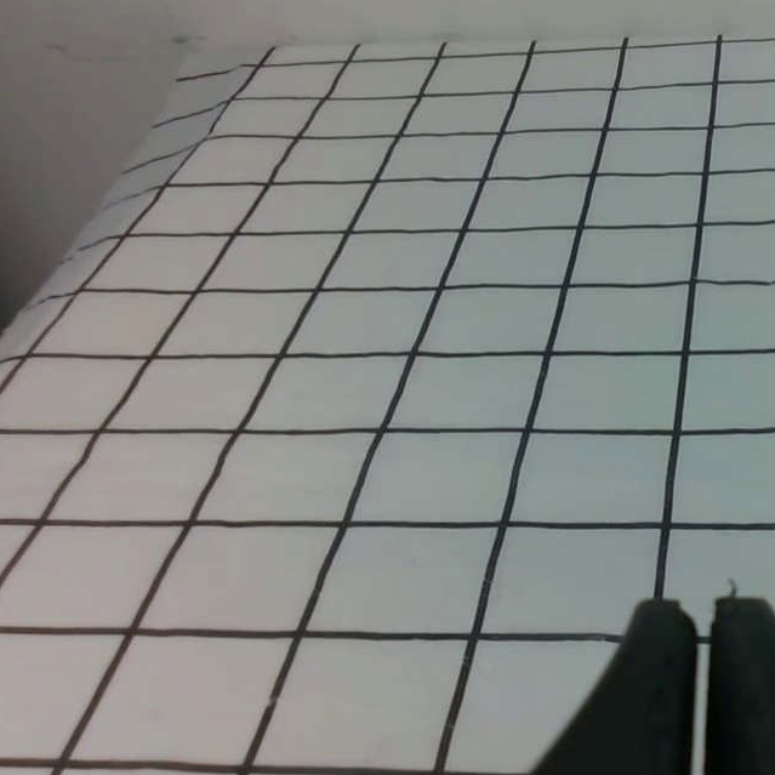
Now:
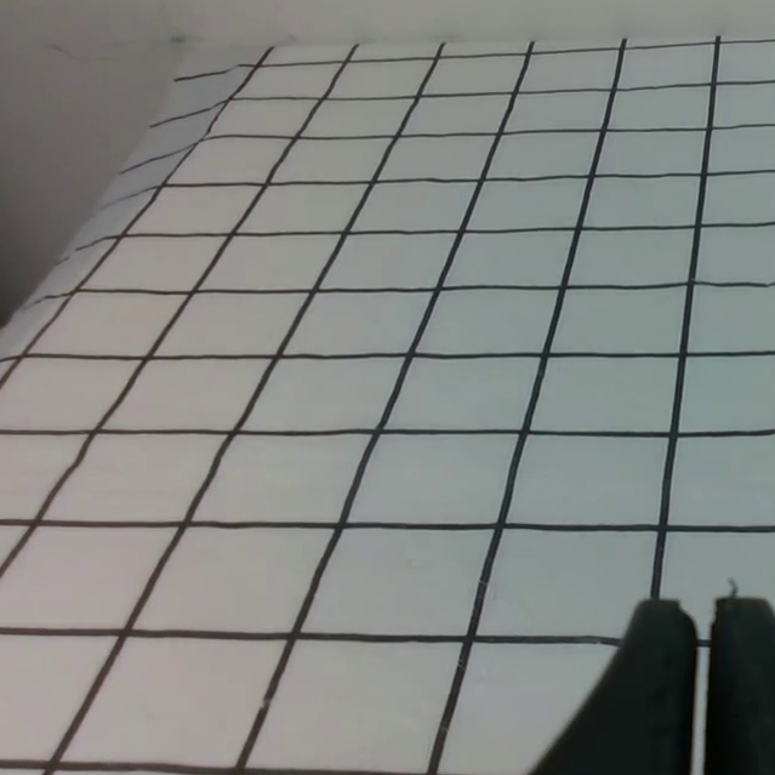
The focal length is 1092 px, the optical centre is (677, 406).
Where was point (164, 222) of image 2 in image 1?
[167, 222]
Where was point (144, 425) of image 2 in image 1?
[149, 424]
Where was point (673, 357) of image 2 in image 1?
[676, 355]
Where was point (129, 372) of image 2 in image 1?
[133, 372]
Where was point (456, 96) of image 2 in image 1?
[458, 95]
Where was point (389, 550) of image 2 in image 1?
[394, 548]
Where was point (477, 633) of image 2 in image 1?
[482, 631]
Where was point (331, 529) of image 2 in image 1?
[336, 528]
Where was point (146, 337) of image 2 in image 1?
[150, 337]
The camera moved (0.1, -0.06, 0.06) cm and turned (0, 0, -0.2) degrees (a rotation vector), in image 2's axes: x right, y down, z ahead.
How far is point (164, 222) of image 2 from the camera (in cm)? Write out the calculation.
Match in image 1: (167, 222)
Lens distortion: small
With the camera's turn undone = (167, 222) rotated by (0, 0, 0.2) degrees = (168, 220)
Parallax in x = 168 - 164 = 4 px, too small to triangulate
Estimated depth ≈ 44.1 cm
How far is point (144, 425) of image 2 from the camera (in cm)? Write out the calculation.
Match in image 1: (149, 424)
Lens distortion: small
With the camera's turn undone = (149, 424) rotated by (0, 0, 0.2) degrees = (149, 422)
Parallax in x = 149 - 144 = 5 px, too small to triangulate
Estimated depth ≈ 35.7 cm
